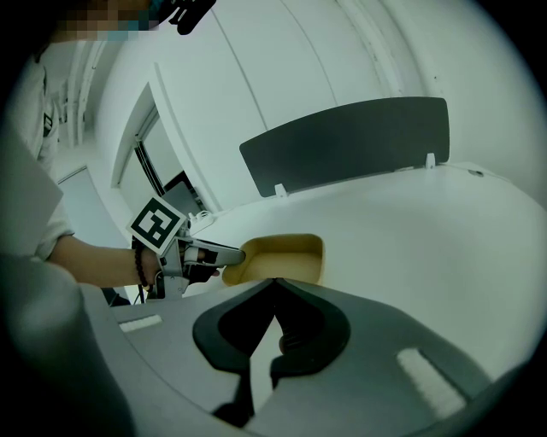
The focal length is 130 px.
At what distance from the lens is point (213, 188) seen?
72.3 cm

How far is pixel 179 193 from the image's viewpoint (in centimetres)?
69.0

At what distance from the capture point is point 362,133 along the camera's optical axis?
0.318 meters

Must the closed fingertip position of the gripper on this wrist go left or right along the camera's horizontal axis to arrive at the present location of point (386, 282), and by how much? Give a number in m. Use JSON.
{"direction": "right", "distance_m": 0.166}

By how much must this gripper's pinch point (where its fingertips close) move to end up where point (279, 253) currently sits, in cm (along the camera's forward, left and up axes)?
(15.5, -1.7, -2.3)

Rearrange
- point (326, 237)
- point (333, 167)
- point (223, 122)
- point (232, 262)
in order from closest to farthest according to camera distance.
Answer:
point (232, 262)
point (326, 237)
point (333, 167)
point (223, 122)

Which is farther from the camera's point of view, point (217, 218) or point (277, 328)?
point (217, 218)

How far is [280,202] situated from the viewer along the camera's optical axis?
0.484 metres

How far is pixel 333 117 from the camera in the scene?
31.6cm

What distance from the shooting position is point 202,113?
19.43 inches

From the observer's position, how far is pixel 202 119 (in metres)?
0.509

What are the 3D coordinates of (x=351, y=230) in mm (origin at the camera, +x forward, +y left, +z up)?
(246, -160, -28)

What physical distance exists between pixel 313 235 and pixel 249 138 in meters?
0.529

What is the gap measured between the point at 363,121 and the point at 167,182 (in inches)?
59.68

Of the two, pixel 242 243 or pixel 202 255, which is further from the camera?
pixel 242 243

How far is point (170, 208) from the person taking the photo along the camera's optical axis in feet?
0.483

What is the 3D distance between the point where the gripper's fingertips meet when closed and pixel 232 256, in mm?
128

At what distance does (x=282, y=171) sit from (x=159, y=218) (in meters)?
0.411

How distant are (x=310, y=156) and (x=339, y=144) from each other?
0.341 ft

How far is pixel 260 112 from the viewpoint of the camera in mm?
456

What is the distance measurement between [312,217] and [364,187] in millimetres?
208

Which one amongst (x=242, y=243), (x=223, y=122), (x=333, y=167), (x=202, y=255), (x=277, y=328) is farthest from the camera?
(x=223, y=122)

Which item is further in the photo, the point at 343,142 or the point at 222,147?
the point at 222,147

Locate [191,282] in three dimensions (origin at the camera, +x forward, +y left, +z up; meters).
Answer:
(0.198, 0.153, -0.120)

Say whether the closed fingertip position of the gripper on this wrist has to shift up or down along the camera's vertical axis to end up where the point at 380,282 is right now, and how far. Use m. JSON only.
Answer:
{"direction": "down", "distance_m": 0.042}

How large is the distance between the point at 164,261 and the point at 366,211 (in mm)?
394

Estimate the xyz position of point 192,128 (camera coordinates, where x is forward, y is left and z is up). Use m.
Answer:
(0.544, 0.443, 0.475)
